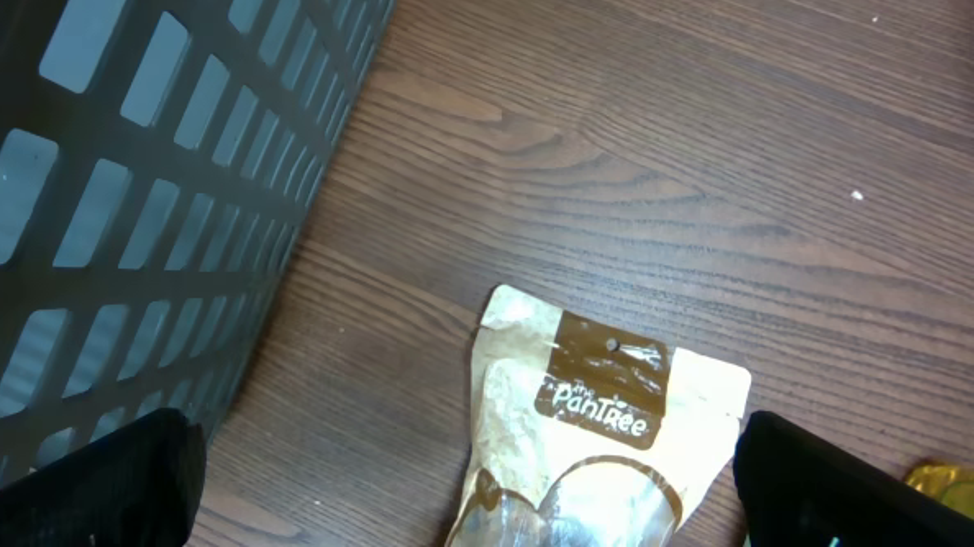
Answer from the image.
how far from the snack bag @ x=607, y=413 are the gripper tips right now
roughly 0.229m

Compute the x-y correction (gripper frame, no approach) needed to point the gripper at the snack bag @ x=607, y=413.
right 0.088m and down 0.140m

